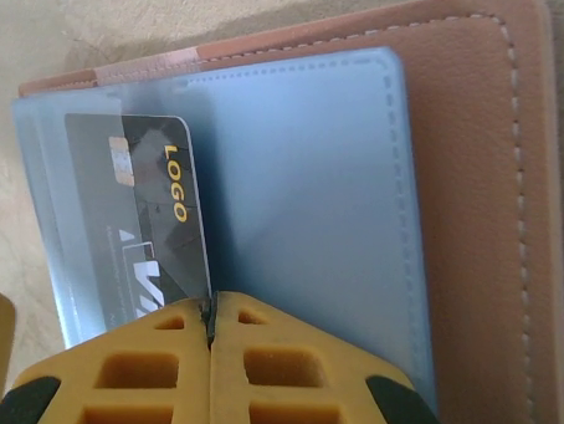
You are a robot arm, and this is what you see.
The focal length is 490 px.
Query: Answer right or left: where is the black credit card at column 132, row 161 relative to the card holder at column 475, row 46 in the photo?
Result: left
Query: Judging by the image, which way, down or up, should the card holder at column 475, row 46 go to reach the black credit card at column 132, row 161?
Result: down
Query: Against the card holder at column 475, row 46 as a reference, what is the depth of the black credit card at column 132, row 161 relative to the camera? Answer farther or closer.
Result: farther
